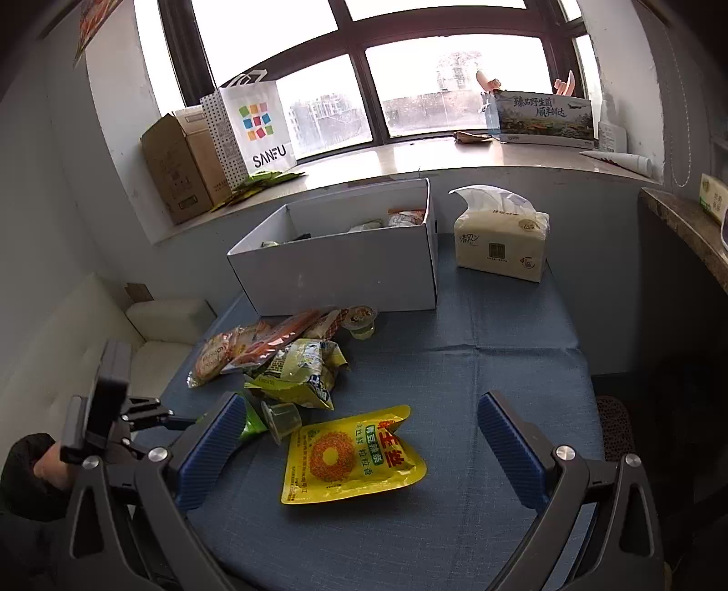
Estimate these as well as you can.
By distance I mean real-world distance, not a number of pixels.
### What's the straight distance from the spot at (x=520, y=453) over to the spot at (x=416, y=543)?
~0.162 meters

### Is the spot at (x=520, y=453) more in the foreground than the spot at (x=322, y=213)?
Yep

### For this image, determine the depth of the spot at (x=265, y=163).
~0.858 meters

